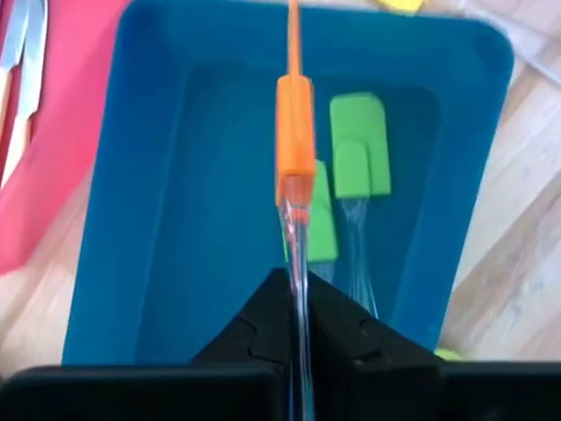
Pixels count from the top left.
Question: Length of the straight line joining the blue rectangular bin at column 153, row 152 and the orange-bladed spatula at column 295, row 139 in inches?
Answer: 6.7 inches

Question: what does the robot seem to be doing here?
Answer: It looks like it's holding a spatula over a bin, either putting it in or taking it out.

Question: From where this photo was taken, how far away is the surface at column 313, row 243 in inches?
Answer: 9.1 inches

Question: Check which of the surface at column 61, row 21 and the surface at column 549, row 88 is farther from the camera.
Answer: the surface at column 61, row 21

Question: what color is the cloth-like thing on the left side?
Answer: It's a pinkish red.

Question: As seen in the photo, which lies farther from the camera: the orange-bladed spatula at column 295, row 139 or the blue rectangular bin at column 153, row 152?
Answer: the blue rectangular bin

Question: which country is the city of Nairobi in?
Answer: Nairobi is in Kenya.

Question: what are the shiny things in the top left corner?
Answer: They look like table knives with light-colored handles.

